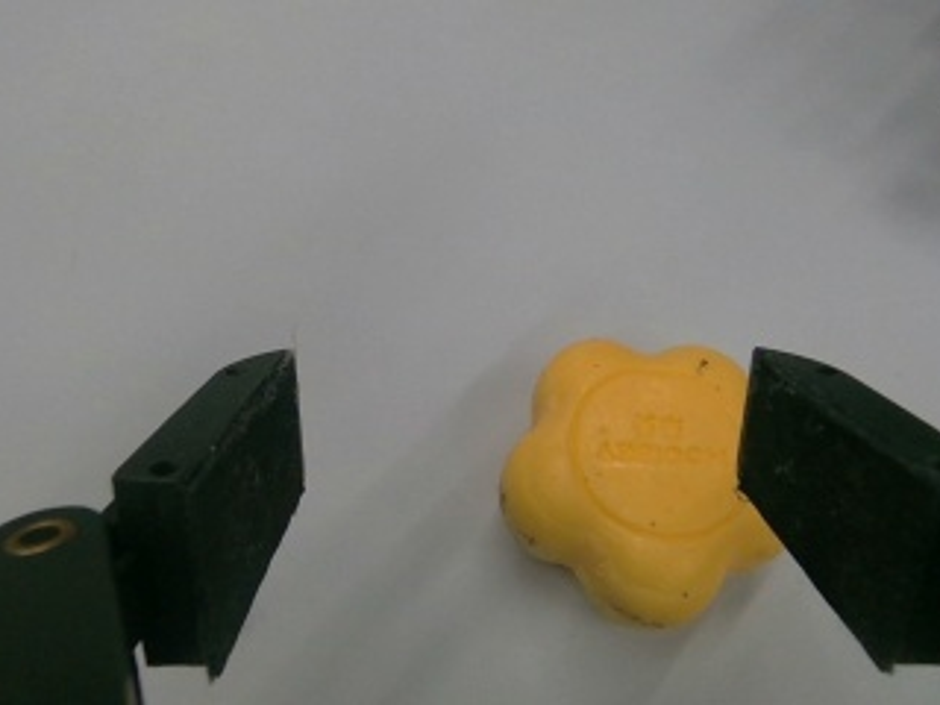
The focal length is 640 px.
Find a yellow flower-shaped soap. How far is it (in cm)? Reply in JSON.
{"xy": [627, 506], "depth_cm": 12.9}
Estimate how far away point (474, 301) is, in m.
0.20
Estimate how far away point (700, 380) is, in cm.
14.2
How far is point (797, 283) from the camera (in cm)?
19.7
